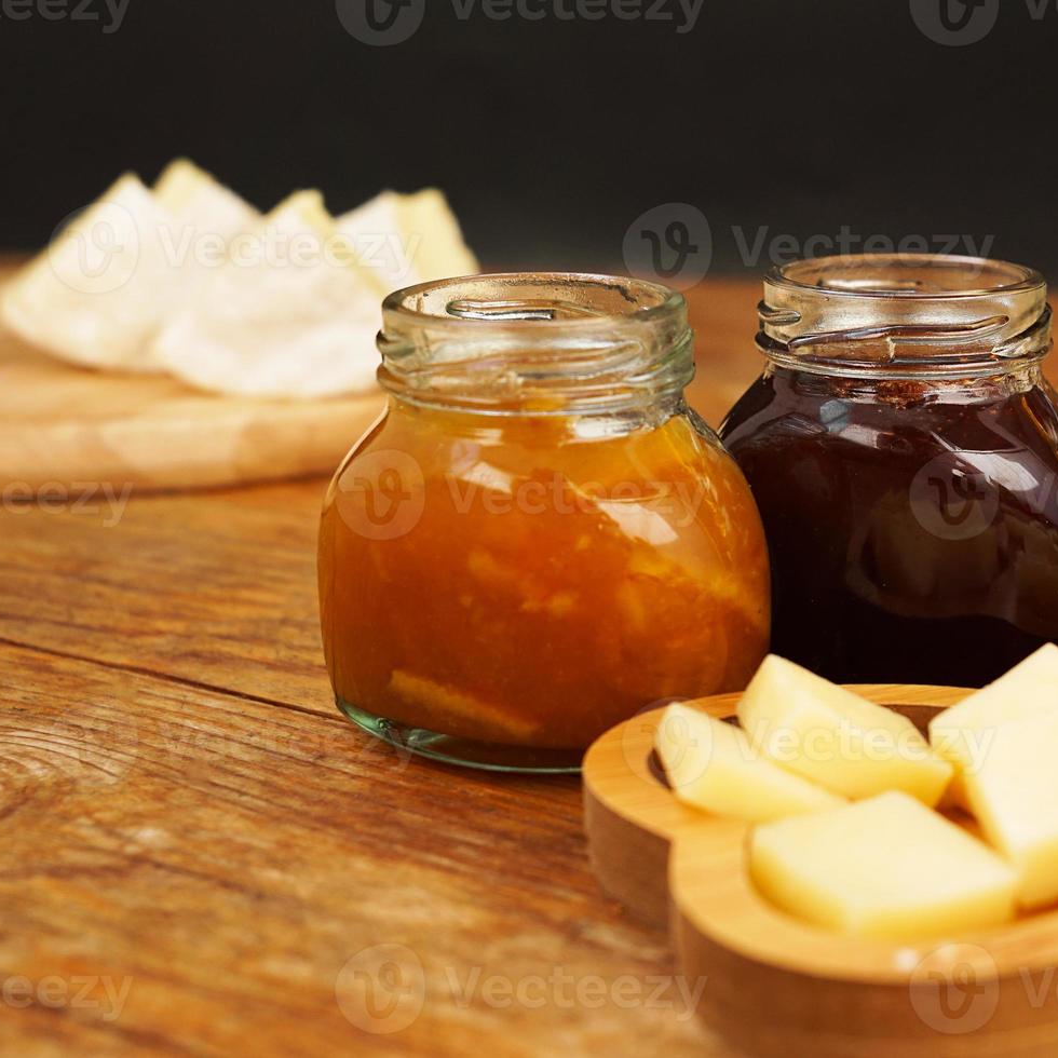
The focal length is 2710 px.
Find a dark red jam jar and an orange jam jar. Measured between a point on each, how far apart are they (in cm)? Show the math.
Dark red jam jar: at (919, 472), depth ≈ 39.1 cm
Orange jam jar: at (536, 527), depth ≈ 37.0 cm
Gap in the image plane ≈ 5.3 cm
Depth gap = 39.1 - 37.0 = 2.1 cm
Total distance = sqrt(gap in the image plane^2 + depth gap^2) = sqrt(5.3^2 + 2.1^2) = 5.7 cm
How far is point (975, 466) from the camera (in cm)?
39.3
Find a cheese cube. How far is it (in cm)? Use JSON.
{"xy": [881, 870], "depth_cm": 32.7}
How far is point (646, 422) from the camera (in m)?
0.383
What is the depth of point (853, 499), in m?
0.395
